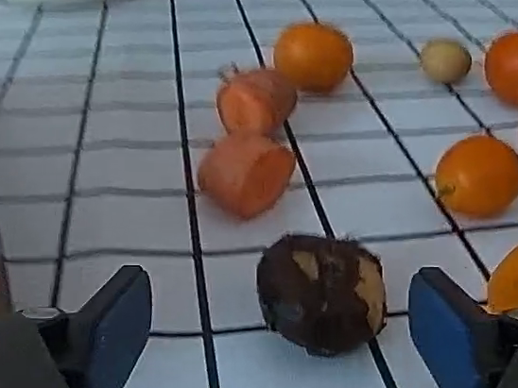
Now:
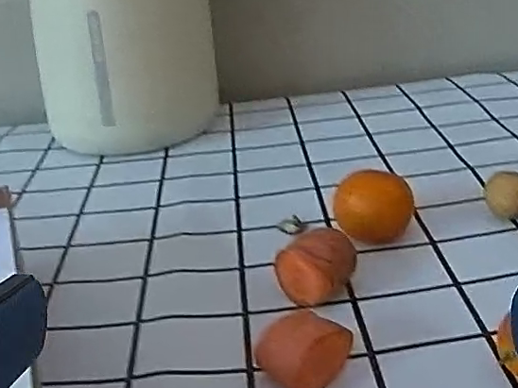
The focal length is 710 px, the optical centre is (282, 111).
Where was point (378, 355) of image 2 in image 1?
[317, 187]
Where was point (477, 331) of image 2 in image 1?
[414, 174]
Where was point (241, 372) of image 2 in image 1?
[182, 195]
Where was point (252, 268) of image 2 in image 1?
[192, 107]
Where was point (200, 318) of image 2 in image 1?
[140, 148]
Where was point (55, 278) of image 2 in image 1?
out of view
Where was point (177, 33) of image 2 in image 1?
out of view
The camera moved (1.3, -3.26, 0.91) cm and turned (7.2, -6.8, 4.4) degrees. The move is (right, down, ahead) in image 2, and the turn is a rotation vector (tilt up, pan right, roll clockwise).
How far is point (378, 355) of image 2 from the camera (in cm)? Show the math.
Same point in image 1: (317, 187)
Lens distortion: too large to triangulate
Depth by eye ≈ 26.3 cm
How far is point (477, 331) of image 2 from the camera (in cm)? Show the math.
Same point in image 1: (414, 174)
Lens distortion: too large to triangulate
Depth by eye ≈ 26.9 cm
